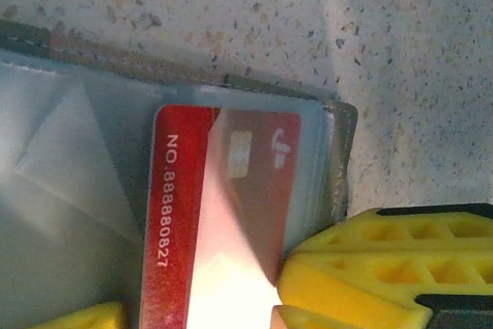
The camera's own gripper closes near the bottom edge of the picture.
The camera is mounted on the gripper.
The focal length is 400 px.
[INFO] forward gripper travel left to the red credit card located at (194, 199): 10 millimeters.
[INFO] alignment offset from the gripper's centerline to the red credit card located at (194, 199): Left 1 millimeter, up 28 millimeters.
